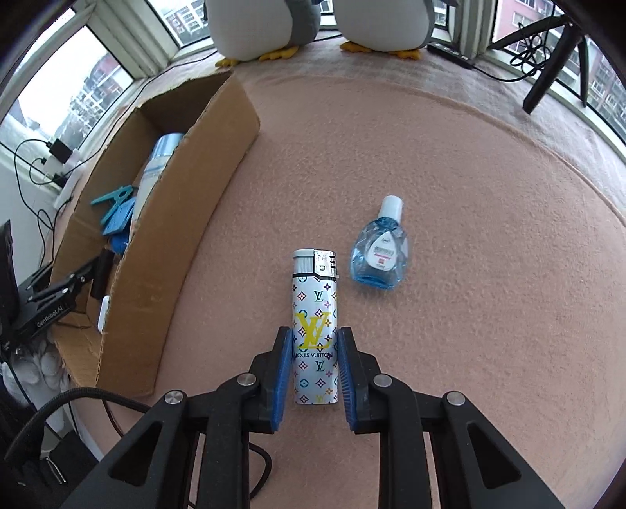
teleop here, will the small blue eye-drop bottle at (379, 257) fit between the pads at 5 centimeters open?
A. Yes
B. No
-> A. Yes
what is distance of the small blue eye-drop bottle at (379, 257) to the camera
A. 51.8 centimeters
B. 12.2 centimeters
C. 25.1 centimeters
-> B. 12.2 centimeters
